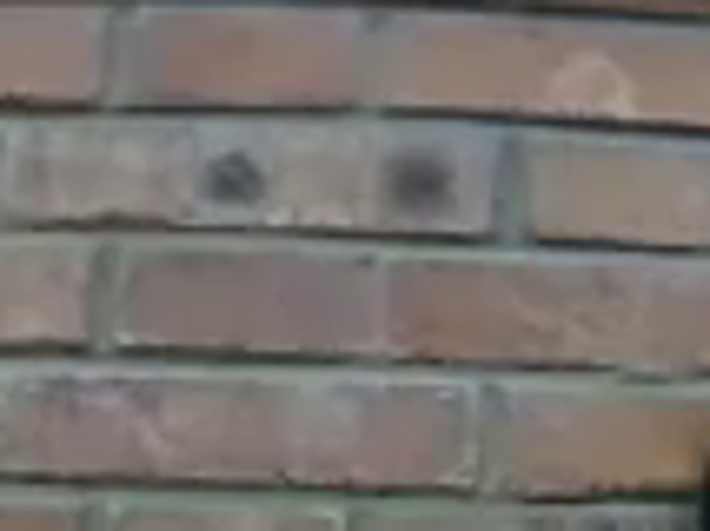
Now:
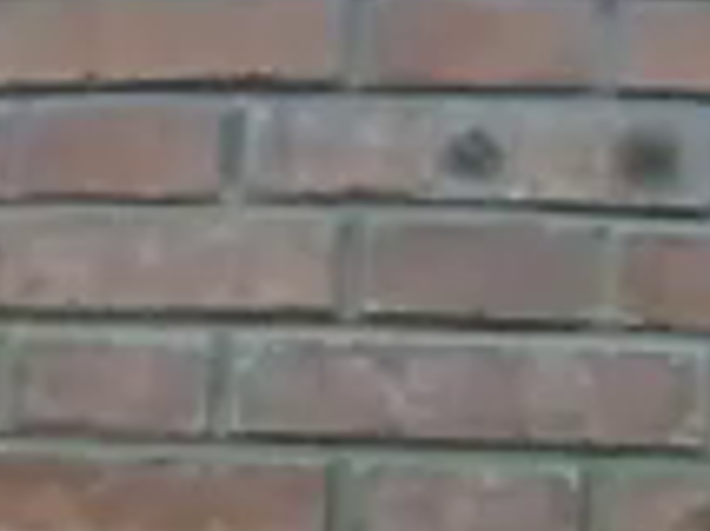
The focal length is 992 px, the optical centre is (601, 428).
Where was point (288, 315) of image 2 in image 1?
[40, 348]
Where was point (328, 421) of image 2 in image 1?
[80, 460]
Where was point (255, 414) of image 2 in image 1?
[6, 453]
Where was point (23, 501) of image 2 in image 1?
out of view
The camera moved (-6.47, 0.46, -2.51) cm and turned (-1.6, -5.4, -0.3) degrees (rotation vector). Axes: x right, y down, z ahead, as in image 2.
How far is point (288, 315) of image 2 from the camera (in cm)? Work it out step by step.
Match in image 1: (40, 348)
Lens distortion: too large to triangulate
Estimated depth ≈ 46.9 cm
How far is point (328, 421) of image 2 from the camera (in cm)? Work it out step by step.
Match in image 1: (80, 460)
Lens distortion: too large to triangulate
Estimated depth ≈ 47.1 cm
